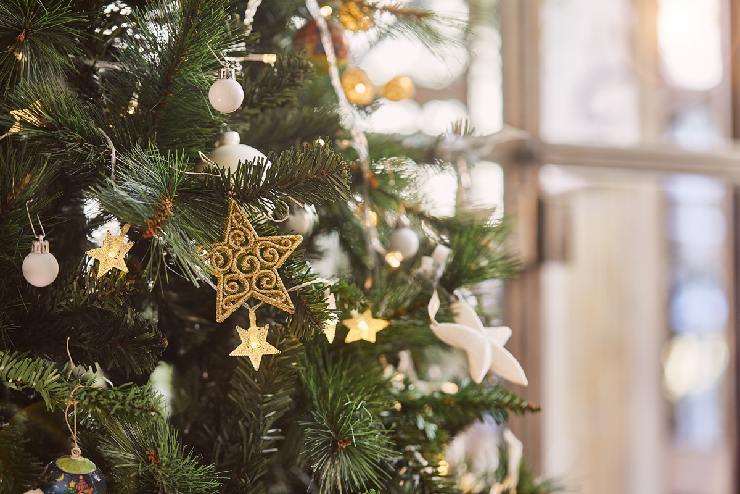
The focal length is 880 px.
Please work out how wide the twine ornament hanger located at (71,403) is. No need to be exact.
Approximately 1 cm

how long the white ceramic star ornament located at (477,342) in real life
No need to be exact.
Approximately 13 cm

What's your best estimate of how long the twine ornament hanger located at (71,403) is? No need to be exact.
Approximately 10 cm

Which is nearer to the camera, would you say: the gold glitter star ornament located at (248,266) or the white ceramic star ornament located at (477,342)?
The gold glitter star ornament

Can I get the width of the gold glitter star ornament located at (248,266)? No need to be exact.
Approximately 8 cm

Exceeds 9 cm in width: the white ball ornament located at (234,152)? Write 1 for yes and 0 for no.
0

